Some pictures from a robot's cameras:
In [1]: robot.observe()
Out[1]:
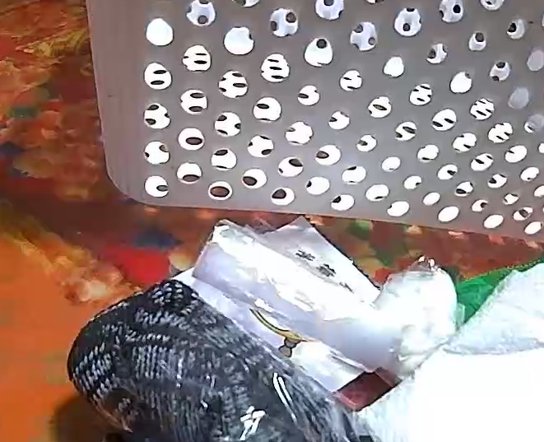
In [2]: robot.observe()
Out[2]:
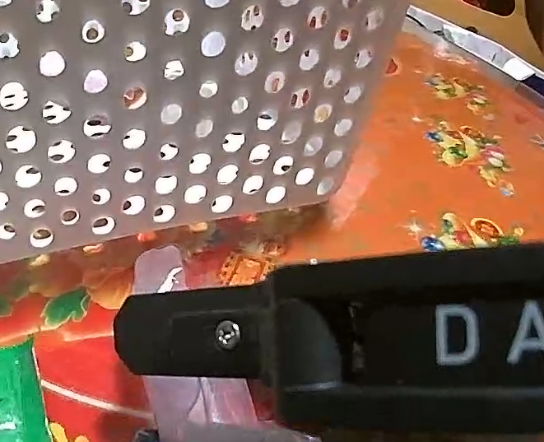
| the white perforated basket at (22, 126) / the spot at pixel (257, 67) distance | 2.4 in |
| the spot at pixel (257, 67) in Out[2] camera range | 5.1 in |
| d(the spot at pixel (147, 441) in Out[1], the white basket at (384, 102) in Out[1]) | 4.8 in |
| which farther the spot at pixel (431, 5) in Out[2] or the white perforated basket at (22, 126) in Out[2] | The spot at pixel (431, 5) in Out[2] |
